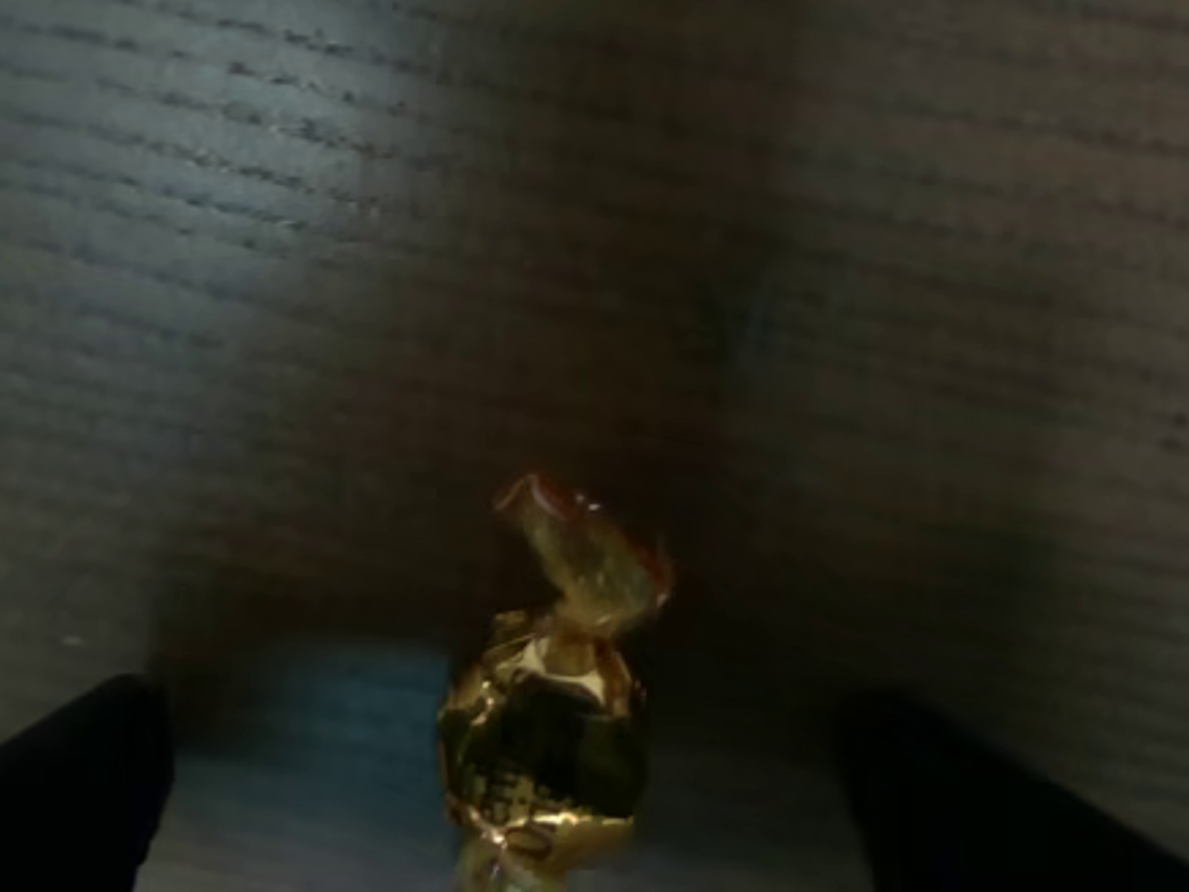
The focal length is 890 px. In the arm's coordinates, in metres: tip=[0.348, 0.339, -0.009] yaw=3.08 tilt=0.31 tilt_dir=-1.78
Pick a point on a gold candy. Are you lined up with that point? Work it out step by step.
Gold candy: pixel (546, 713)
Where the gripper would land: (528, 674)
Error right in the image ≈ 0.002 m
Error up in the image ≈ 0.006 m (as if seen from straight overhead; perspective puts the point's pixel below the landing spot)
Image right, in the arm's axes = (cos(yaw), sin(yaw)) = (cos(3.08), sin(3.08)) = (-0.998, 0.062)
Image up, in the arm's axes = (-sin(yaw), cos(yaw)) = (-0.062, -0.998)
Move = error right × image right + error up × image up = 0.002 × (-0.998, 0.062) + 0.006 × (-0.062, -0.998) = (-0.002, -0.006) m
Target = tip + move = (0.348, 0.339) + (-0.002, -0.006) = (0.346, 0.333) m
Length of the move = √((-0.002)² + (-0.006)²) = 0.006 m
Lined up (within 0.02 m)? 0.006 < 0.02, so yes
